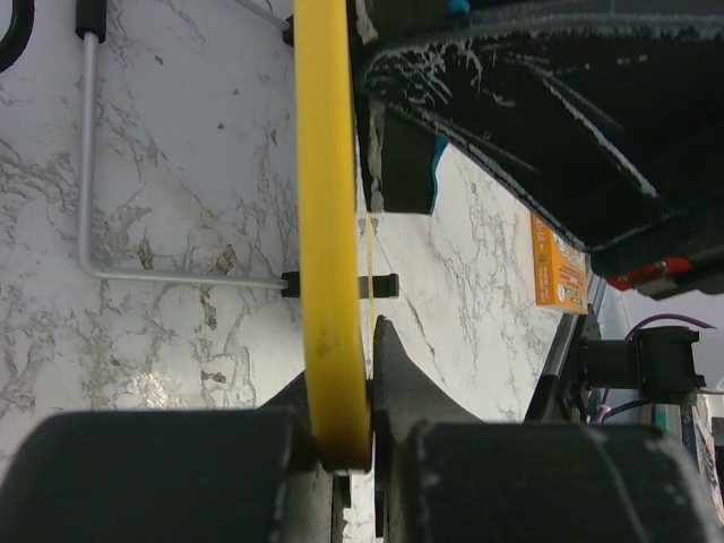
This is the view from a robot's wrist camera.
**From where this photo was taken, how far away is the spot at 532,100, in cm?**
10.1 cm

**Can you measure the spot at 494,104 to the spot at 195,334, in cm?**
15.7 cm

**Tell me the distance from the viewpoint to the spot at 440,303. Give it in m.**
0.355 m

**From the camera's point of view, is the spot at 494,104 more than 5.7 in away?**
Nope

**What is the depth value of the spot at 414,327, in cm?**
32.3 cm

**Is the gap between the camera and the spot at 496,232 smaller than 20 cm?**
Nope

